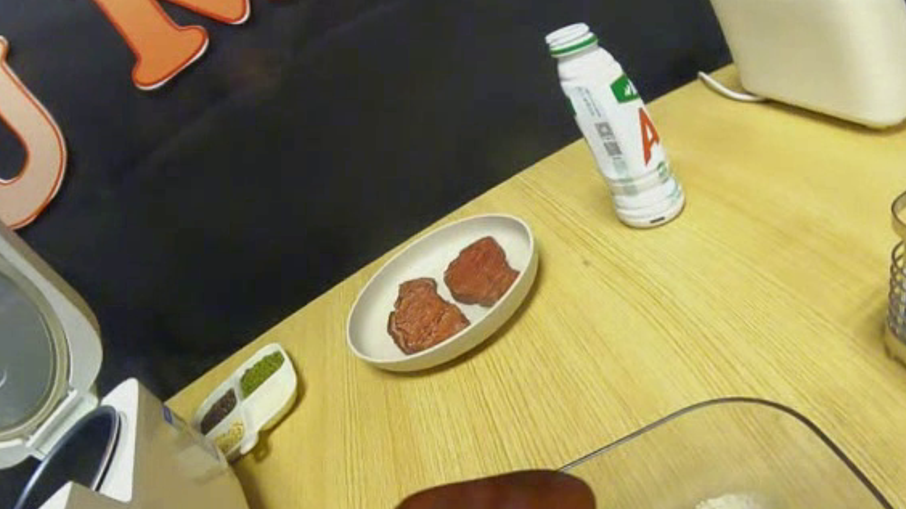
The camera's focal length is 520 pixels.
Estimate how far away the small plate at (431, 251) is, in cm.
51.3
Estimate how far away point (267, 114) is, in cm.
59.5
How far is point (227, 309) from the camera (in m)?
0.79
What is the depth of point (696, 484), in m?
0.24
